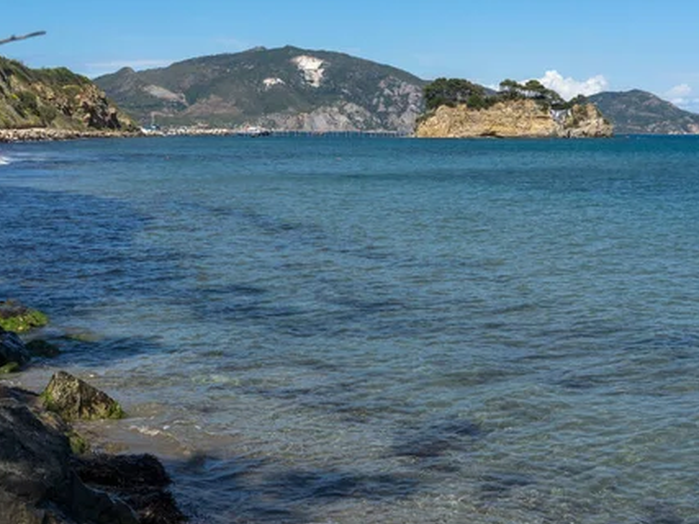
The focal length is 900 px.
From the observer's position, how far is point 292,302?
23.9 metres

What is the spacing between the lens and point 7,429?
29.7ft

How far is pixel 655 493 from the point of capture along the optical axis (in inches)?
444

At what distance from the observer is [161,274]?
2864 centimetres

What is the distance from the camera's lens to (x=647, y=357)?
17.9 m

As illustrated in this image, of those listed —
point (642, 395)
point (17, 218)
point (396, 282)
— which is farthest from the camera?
point (17, 218)

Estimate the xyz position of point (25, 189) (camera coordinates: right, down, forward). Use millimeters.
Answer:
(-22791, -5116, 63033)

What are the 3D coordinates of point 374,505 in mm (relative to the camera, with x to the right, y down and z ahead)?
(300, 2971, 10883)

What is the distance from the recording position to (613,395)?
50.1 feet

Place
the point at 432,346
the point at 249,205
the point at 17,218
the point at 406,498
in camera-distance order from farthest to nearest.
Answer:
the point at 249,205 > the point at 17,218 > the point at 432,346 > the point at 406,498

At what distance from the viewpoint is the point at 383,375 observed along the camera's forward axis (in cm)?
1663

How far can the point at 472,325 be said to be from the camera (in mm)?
20871

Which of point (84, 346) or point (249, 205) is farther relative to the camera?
point (249, 205)

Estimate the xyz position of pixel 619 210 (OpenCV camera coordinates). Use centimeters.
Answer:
(1595, -304, 5303)

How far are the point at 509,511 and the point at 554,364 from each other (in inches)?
273

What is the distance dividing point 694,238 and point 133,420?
31.3 meters

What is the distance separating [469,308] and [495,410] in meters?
8.54

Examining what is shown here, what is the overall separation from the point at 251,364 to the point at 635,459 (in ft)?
25.9

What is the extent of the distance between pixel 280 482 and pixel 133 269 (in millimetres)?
19313

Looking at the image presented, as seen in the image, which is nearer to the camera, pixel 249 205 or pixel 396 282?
pixel 396 282

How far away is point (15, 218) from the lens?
44.4 meters

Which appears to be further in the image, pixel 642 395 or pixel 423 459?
pixel 642 395

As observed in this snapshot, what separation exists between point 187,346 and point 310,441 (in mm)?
6549
